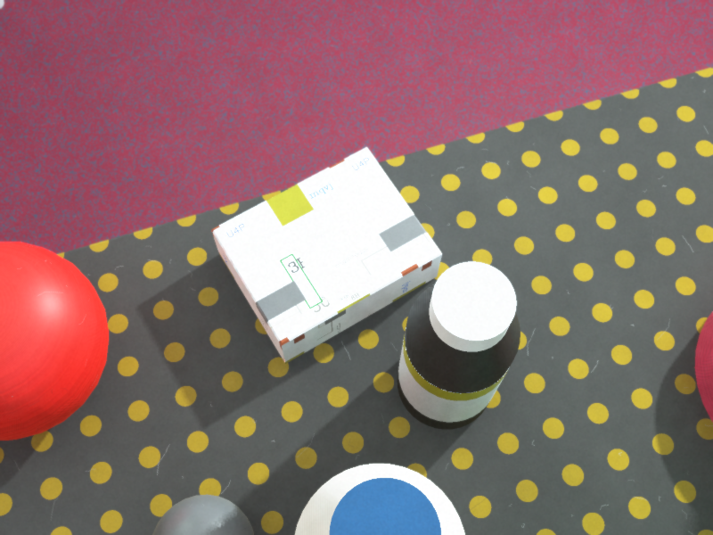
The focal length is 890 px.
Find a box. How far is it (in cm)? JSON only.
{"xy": [327, 253], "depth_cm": 40.8}
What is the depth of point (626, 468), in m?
0.40
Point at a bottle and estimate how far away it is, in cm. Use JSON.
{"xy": [458, 345], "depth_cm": 31.8}
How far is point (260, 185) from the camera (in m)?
1.24
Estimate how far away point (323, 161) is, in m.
1.25
